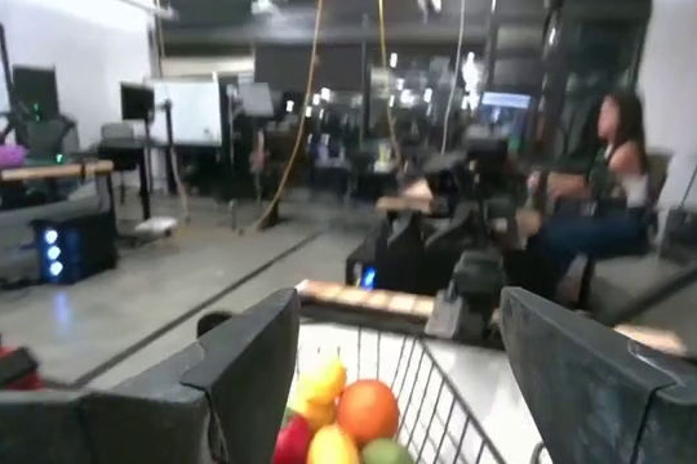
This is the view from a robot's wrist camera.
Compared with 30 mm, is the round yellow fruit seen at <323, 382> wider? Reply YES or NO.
YES
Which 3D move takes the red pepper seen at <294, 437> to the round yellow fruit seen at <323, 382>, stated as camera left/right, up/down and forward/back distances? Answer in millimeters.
25 mm right, 42 mm up, 41 mm forward
